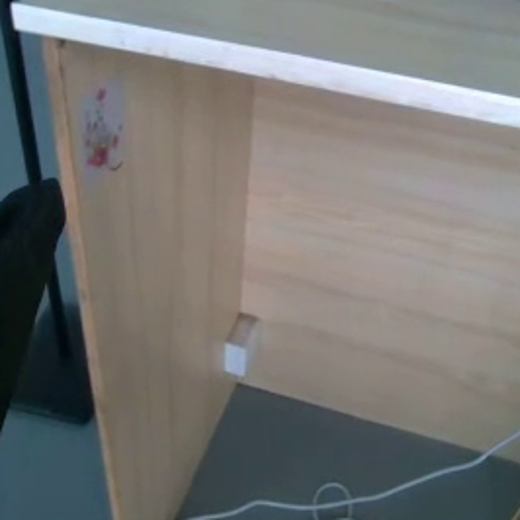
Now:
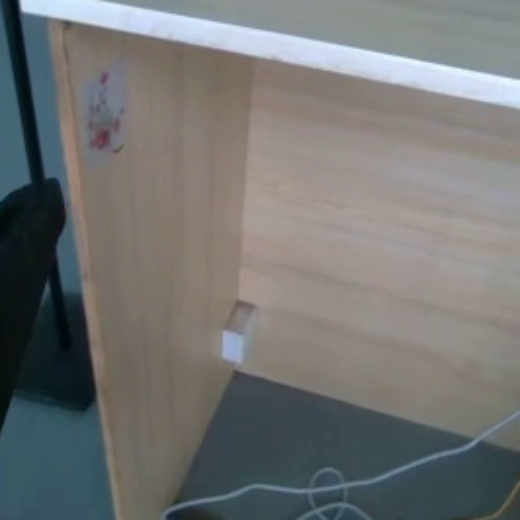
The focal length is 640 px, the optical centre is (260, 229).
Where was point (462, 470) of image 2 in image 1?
[469, 484]
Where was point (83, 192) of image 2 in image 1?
[80, 210]
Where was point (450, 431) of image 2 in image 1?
[459, 445]
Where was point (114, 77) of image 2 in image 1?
[111, 93]
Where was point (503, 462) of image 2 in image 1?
[512, 477]
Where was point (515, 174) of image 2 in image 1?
out of view
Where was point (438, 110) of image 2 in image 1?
[444, 121]
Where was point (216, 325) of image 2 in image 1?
[217, 337]
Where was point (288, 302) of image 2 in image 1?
[291, 314]
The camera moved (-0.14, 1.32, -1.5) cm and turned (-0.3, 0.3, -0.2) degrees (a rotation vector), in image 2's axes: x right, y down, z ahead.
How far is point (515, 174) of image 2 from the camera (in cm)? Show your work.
Same point in image 1: out of view, so can't triangulate
Depth ≈ 85.6 cm
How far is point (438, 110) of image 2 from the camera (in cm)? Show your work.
Same point in image 1: (444, 121)
Lens distortion: small
With the camera's turn undone = (444, 121) rotated by (0.3, -0.3, 0.2) degrees = (441, 118)
Shift in y = 118 - 110 = 8 px, too small to triangulate
Depth ≈ 83.7 cm
